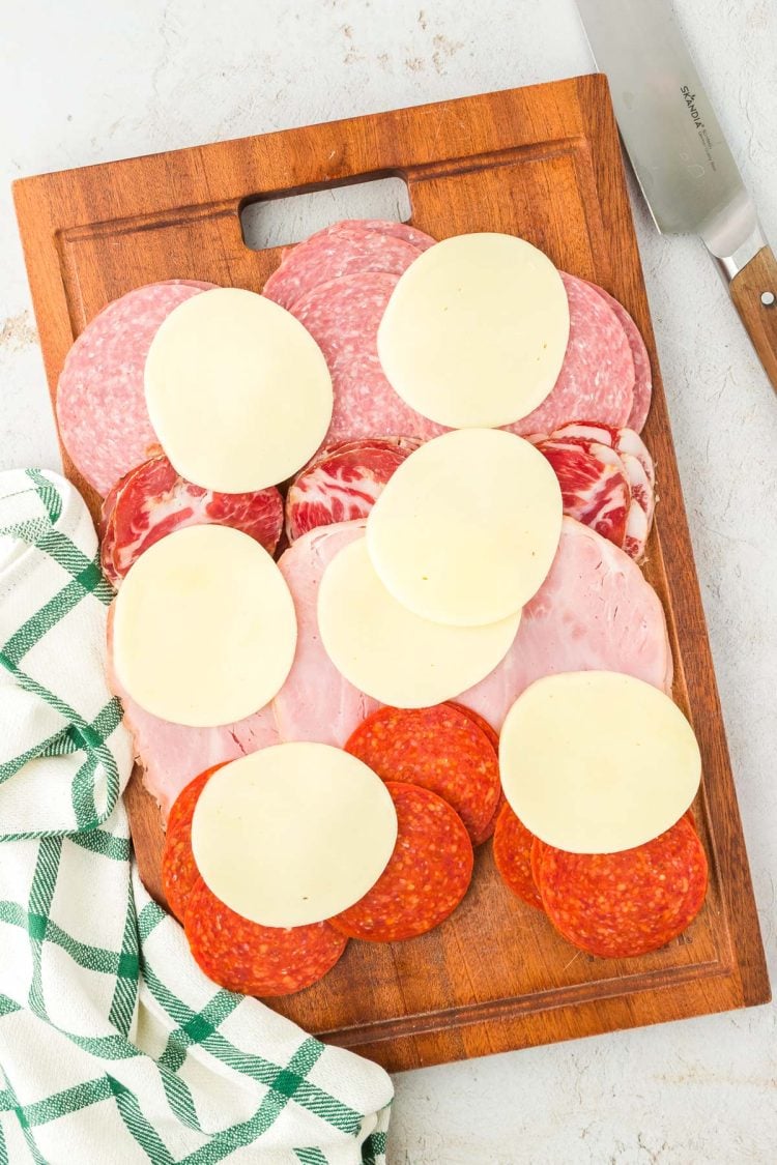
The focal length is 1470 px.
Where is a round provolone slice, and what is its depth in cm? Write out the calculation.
Position in the image: (293, 833)
Opposite edges: (196, 854), (394, 810)
Span in the image = √((394 - 196)² + (854 - 810)²) = 203 px
Real span ≈ 9.4 cm
Depth = focal length × real span / span in the image = 1470 × 9.4 / 203 = 68.1 cm
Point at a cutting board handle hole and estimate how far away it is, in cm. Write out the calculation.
Position in the image: (321, 210)
Opposite edges: (240, 227), (409, 193)
Span in the image = √((409 - 240)² + (227 - 193)²) = 172 px
Real span ≈ 8.7 cm
Depth = focal length × real span / span in the image = 1470 × 8.7 / 172 = 74.4 cm
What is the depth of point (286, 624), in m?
0.69
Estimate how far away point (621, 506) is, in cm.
69.3
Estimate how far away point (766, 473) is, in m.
0.75
